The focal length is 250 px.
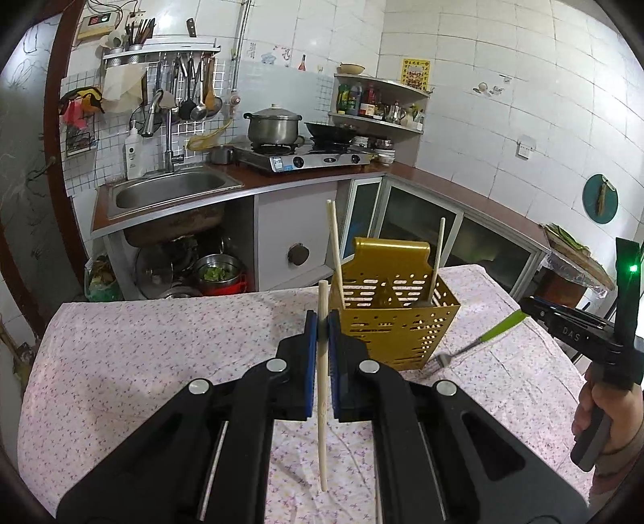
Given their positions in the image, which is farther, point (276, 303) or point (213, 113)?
point (213, 113)

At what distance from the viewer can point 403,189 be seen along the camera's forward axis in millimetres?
1415

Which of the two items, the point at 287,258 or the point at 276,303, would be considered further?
the point at 287,258

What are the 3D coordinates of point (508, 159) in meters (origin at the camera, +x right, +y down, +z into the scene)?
(1.323, -0.690, 1.292)

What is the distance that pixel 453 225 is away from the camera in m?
1.255

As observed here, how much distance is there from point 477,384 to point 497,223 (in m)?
1.082

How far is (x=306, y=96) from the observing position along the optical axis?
1.447m

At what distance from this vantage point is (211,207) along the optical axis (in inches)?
34.09

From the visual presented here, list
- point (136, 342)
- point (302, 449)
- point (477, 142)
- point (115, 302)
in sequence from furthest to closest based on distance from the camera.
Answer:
point (477, 142)
point (115, 302)
point (136, 342)
point (302, 449)

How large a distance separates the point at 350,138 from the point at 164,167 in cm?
105.0

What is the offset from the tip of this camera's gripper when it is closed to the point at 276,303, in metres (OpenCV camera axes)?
(-0.077, 0.044, 0.283)

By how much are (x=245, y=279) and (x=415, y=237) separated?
1045mm

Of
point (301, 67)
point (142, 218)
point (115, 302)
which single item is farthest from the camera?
point (301, 67)

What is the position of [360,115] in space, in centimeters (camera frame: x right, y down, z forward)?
(28.0, -102.9, 159.7)

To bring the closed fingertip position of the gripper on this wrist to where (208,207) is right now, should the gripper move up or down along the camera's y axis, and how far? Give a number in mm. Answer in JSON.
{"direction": "up", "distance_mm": 220}

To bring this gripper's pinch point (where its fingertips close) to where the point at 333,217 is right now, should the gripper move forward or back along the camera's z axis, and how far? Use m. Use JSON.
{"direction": "forward", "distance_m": 0.152}

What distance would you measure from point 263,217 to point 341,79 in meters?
1.308

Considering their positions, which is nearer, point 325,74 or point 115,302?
point 115,302

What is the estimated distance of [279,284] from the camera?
1337 millimetres

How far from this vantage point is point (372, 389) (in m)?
0.068

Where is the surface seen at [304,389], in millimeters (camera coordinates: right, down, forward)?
(-5, 40, 68)

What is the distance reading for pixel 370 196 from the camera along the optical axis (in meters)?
1.483

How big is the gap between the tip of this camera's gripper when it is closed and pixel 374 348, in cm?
18.6

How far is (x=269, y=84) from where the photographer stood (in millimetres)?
1209

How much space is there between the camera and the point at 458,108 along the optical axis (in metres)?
1.412

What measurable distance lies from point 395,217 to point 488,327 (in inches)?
48.38
